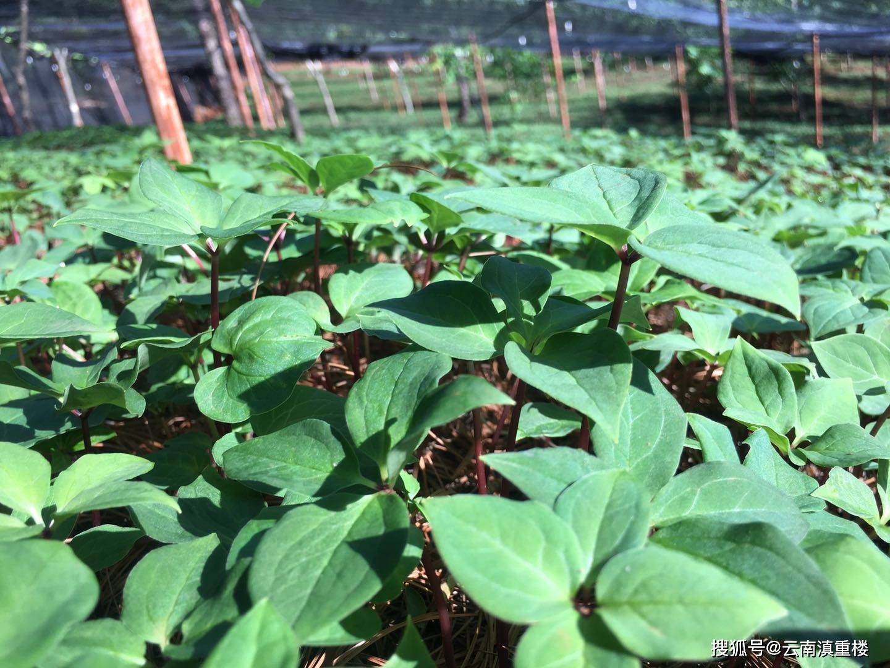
### What's the 3D distance the red plant stem near (214,299) to the wooden stake near (253,74)? Tell me briefly.
Around 4425 mm, point to point.

### How much farther away does the wooden stake near (253,74) sit than the red plant stem near (214,299)? Answer in a sentence.
The wooden stake near (253,74) sits 3988 mm further back.

### Is point (544,553) at less than 410 mm from the camera?
yes

### Report the depth value at the green leaf near (762,569). Answer in a sentence.
I'd say 259 mm.

### please estimate depth for point (479,548)
Answer in a sentence.
The depth is 247 mm.

### Could you estimate how far point (332,571) is from the camera? Answer in a sentence.
It's roughly 264 mm from the lens.

### Work out how far point (771,547) is from the camera's viewpoint. Answer in a sentence.
It's roughly 260 mm from the lens.

